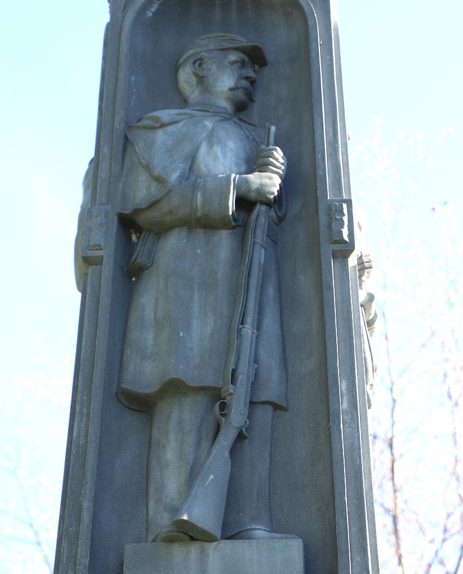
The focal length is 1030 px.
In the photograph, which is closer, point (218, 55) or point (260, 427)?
point (260, 427)

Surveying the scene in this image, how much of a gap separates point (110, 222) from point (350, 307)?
167 cm

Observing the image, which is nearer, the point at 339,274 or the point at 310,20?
the point at 339,274

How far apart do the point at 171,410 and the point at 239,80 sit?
2.78m

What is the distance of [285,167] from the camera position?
695cm

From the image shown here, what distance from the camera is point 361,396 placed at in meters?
6.11

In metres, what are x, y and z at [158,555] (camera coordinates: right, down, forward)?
(-0.39, 1.45, 5.53)

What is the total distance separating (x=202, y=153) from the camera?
694cm

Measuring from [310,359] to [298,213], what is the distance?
44.1 inches

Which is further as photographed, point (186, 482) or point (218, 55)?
point (218, 55)

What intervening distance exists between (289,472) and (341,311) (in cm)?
104

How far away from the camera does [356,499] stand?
5.72 meters

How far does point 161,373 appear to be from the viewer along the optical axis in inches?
242

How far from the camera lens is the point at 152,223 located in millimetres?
6736

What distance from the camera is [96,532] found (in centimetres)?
584

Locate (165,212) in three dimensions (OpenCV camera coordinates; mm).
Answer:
(-430, -483, 6683)

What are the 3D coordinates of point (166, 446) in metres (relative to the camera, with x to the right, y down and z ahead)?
(-0.38, 0.93, 5.98)

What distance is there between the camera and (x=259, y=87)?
311 inches

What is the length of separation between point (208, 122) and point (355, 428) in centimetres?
249

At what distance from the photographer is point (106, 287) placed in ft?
21.4

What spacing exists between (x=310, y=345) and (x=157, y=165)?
1615mm
